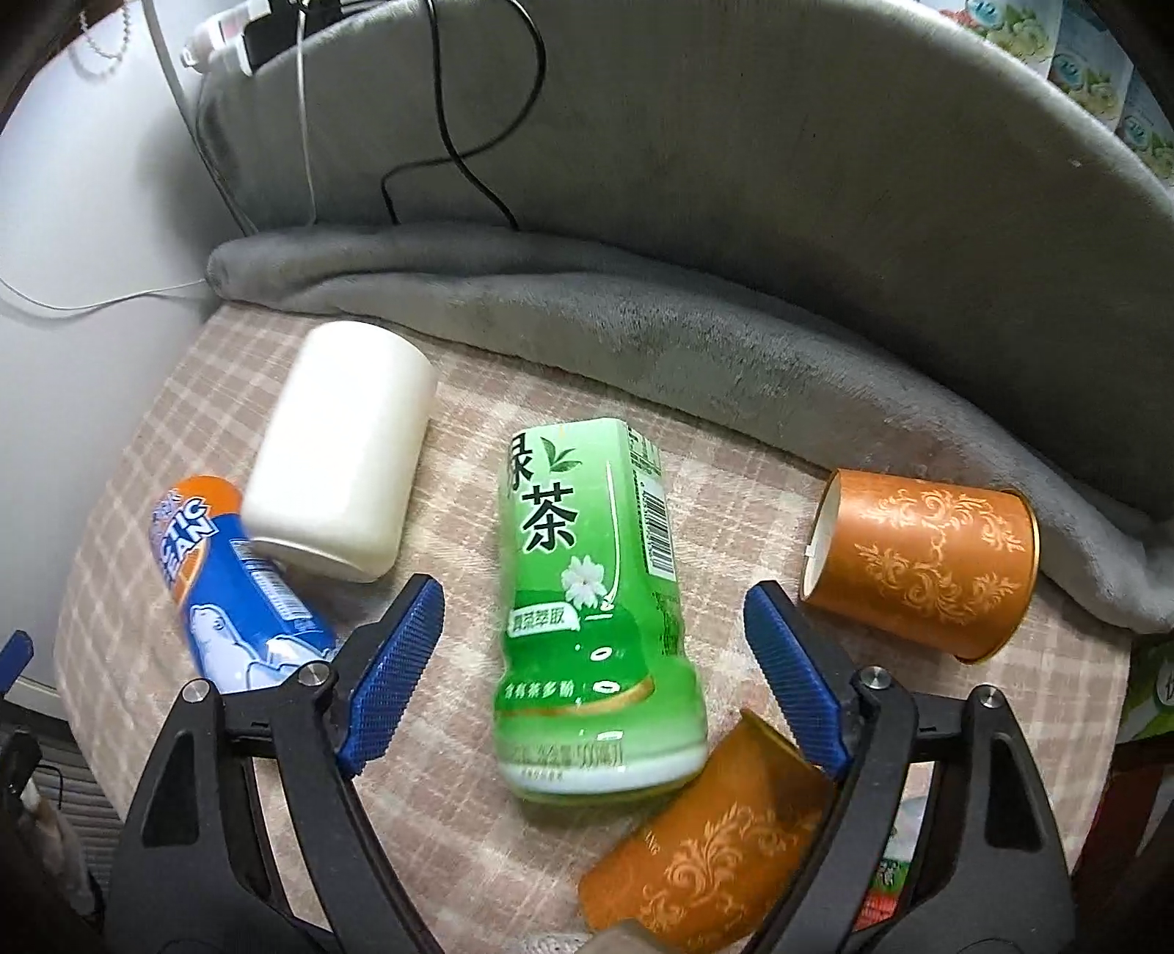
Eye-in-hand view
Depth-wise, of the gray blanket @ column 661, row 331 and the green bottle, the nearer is the green bottle.
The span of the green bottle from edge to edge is 5 cm.
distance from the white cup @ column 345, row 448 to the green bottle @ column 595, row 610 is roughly 11 cm
